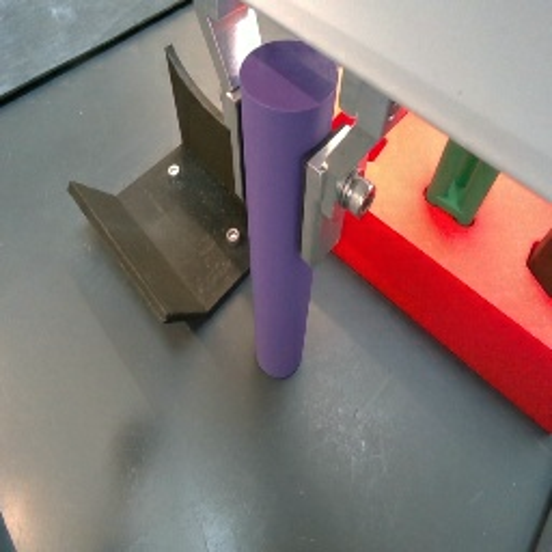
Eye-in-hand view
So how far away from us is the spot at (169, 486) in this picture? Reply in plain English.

It's roughly 19.4 centimeters from the lens.

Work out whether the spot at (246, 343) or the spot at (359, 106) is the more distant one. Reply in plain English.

The spot at (246, 343).

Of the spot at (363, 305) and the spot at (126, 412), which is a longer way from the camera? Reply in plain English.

My answer is the spot at (363, 305).

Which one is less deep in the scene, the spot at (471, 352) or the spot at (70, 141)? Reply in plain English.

the spot at (471, 352)

